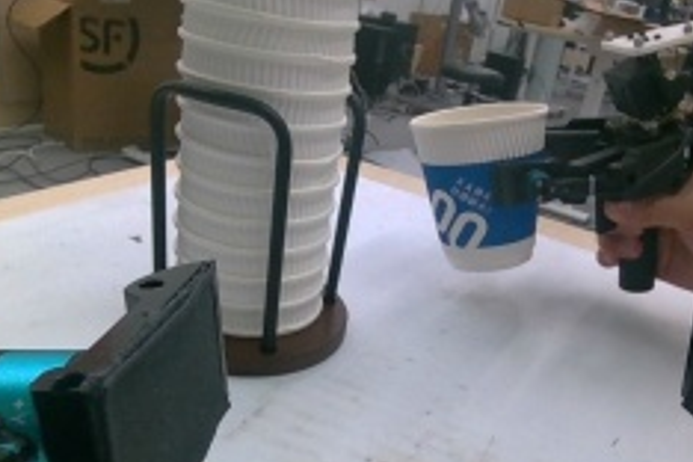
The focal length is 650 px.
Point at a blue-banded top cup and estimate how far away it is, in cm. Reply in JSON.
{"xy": [475, 137], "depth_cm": 36.7}
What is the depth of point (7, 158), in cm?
222.2
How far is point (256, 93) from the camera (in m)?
0.266
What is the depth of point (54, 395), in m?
0.066
